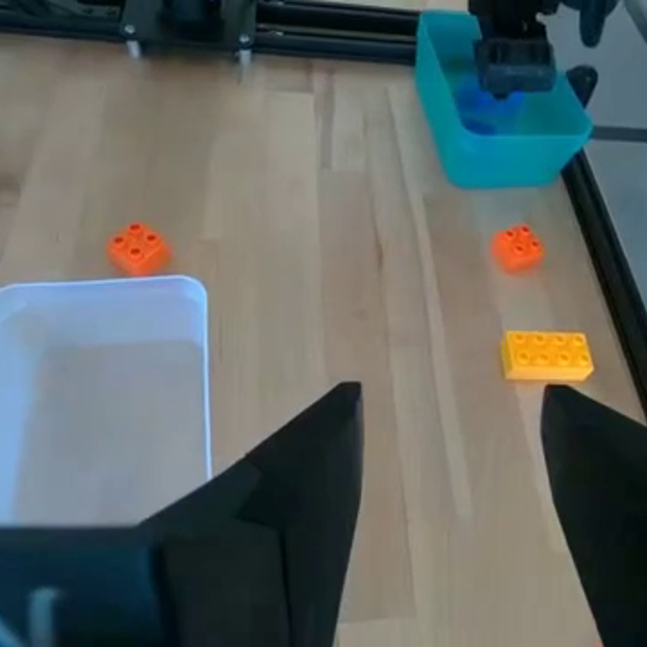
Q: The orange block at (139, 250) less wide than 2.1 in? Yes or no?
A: yes
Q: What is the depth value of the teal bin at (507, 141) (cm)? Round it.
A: Roughly 50 cm from the viewpoint.
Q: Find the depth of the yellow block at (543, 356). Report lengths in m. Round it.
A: It's roughly 0.44 m from the lens.
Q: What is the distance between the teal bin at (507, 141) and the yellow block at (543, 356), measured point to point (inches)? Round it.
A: It's about 7 in.
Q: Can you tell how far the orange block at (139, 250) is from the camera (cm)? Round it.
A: It's 43 cm away.
